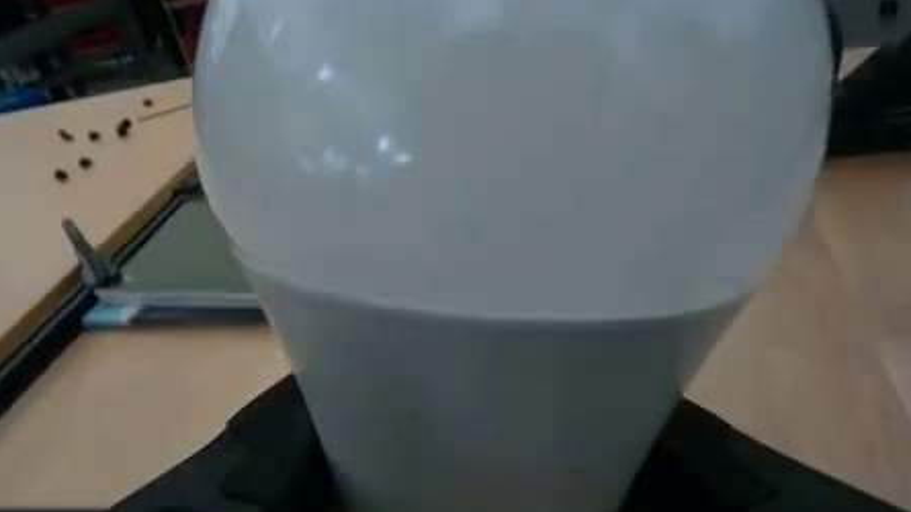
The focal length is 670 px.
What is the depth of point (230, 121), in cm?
6.1
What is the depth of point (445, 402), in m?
0.060
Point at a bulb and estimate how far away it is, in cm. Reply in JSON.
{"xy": [514, 78], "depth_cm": 5.3}
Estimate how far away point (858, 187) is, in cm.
39.3
